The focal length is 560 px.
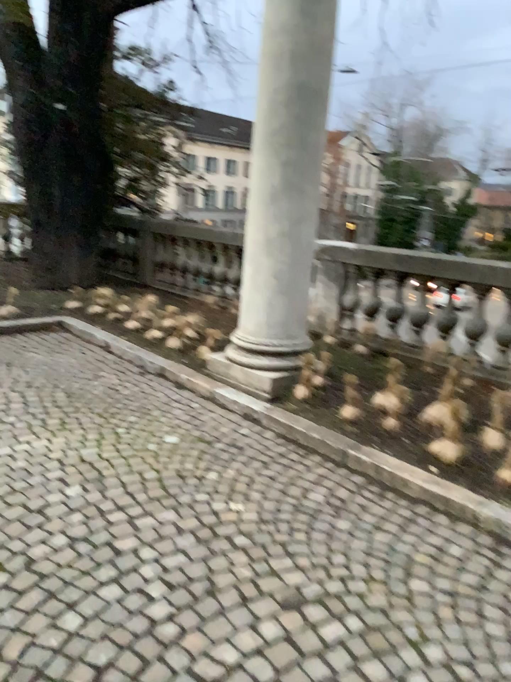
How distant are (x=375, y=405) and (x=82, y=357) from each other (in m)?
2.46

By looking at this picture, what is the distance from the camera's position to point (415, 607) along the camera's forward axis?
2188 millimetres

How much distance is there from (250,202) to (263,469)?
191 centimetres

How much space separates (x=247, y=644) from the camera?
1.89m

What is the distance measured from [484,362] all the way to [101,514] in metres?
3.26

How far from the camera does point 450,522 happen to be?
283cm

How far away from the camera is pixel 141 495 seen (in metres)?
2.79

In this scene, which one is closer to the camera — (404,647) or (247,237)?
(404,647)

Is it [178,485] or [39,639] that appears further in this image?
[178,485]

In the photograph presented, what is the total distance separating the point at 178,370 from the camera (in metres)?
4.36

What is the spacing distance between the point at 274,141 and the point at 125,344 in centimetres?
213

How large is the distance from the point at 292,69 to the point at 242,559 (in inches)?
122

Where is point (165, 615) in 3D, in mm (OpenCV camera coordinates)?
(-321, 1011, 2020)

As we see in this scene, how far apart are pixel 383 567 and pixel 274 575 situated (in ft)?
1.64

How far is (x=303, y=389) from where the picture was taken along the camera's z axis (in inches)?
157

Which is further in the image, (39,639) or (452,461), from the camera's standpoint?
(452,461)

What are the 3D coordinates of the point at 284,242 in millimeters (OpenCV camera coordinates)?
(214, -643, 3977)

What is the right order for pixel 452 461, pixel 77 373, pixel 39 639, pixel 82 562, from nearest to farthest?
pixel 39 639, pixel 82 562, pixel 452 461, pixel 77 373

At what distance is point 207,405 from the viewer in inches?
162

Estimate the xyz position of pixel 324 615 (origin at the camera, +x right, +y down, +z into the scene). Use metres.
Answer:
(0.26, 1.04, 2.08)

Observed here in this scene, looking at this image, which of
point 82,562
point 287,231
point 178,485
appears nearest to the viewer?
point 82,562

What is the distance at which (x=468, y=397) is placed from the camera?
4.22m

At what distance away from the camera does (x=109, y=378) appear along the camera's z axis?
4.37 meters
